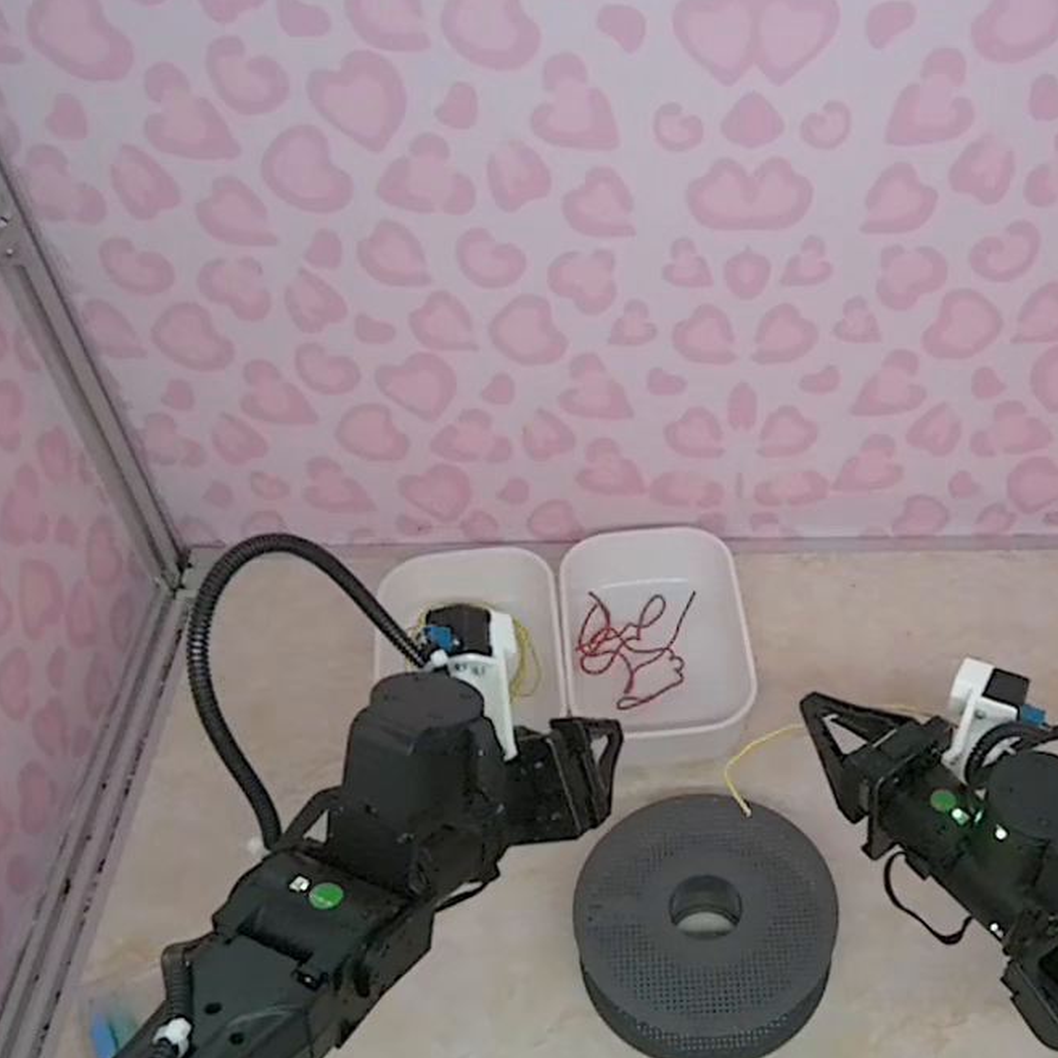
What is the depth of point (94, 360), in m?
1.077
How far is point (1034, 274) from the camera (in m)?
1.036
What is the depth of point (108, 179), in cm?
95.7
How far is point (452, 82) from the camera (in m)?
0.913
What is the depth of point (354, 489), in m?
1.214
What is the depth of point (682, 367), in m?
1.109
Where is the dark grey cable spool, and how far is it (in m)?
(725, 981), 0.863 m
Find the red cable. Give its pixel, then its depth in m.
(602, 640), 1.144 m
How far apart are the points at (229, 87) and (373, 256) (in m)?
0.164
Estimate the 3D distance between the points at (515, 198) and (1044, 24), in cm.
42.5
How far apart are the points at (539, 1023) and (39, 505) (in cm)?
62.8
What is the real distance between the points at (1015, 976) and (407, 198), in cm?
75.0
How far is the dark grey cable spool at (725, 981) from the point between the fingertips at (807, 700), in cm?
21.5
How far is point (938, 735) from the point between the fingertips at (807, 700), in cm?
11.3
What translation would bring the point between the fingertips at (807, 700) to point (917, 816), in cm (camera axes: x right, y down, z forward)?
5.7, 6.7, -8.6
